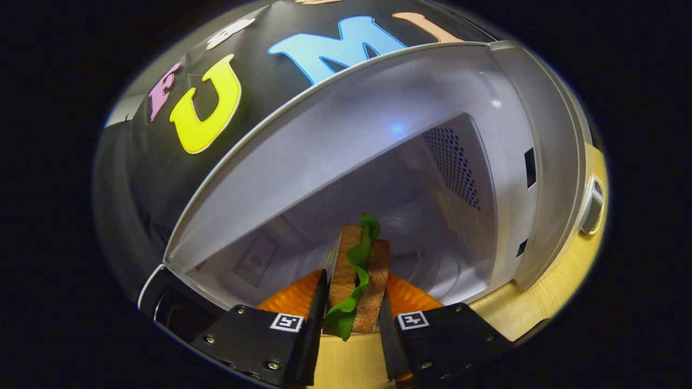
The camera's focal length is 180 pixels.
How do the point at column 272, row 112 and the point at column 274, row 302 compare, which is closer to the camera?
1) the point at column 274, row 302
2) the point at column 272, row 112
1)
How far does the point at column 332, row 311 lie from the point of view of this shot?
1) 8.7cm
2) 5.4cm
1)
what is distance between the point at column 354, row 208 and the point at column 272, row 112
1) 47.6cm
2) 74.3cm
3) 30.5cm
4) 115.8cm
3)
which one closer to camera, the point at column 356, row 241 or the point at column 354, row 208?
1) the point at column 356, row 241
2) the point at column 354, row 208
1)
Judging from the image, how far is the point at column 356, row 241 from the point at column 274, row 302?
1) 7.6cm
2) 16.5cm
1)
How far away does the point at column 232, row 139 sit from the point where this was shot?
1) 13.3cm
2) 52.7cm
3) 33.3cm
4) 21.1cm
3)
